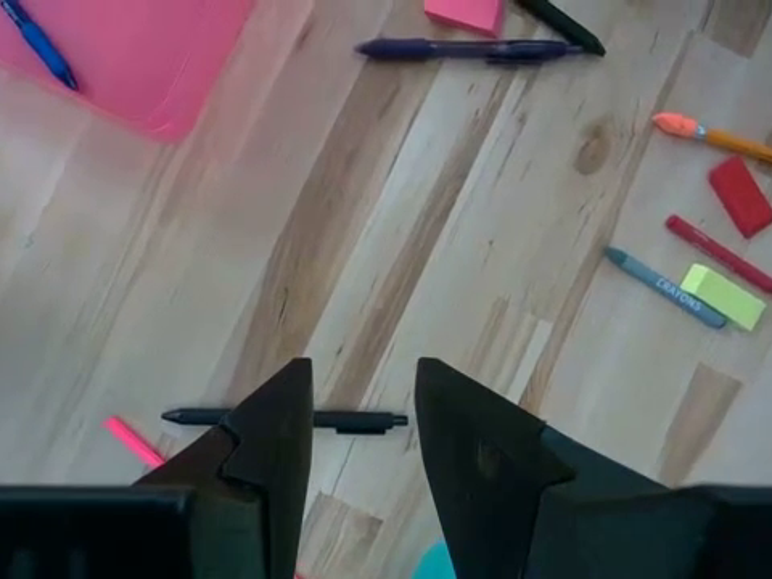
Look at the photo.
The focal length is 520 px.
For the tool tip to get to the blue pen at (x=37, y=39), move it 181 mm to the left, 93 mm up and 242 mm forward.
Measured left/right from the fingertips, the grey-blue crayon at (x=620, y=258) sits 174 mm to the right.
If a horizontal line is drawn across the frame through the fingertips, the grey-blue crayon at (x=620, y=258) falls above it.
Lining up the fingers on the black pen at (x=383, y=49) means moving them 25 mm to the right and 88 mm up.
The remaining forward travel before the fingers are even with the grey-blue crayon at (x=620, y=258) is 217 mm.
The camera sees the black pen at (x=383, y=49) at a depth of 320 mm.
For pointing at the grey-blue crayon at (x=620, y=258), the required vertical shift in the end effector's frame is down.
